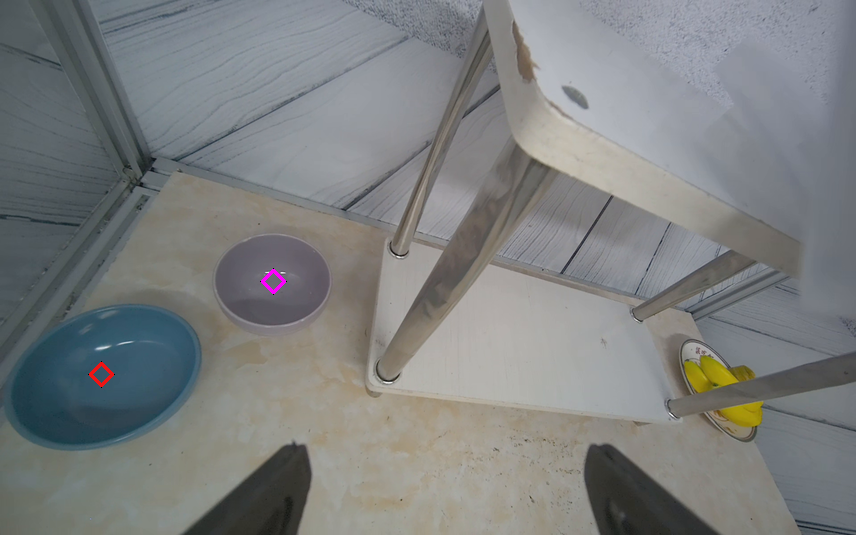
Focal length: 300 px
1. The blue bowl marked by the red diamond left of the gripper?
yes
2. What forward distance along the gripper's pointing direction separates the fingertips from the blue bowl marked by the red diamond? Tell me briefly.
Close to 14.5 centimetres.
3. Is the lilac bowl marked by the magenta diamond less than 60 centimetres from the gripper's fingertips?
yes
